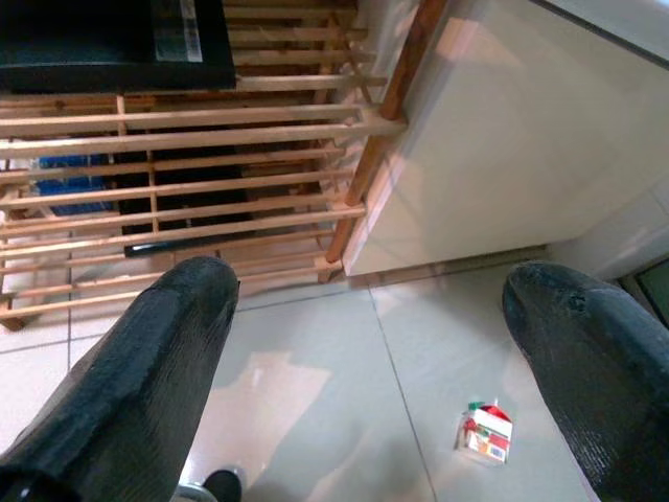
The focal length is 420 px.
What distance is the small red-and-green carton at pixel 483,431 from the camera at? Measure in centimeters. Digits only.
77.0

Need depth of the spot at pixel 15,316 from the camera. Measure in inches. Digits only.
26.3

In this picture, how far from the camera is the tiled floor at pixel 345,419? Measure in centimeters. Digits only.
74.4

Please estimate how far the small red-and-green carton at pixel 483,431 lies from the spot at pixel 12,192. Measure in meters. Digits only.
0.883

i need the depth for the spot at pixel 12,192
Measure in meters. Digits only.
0.636

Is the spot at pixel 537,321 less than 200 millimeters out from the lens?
yep

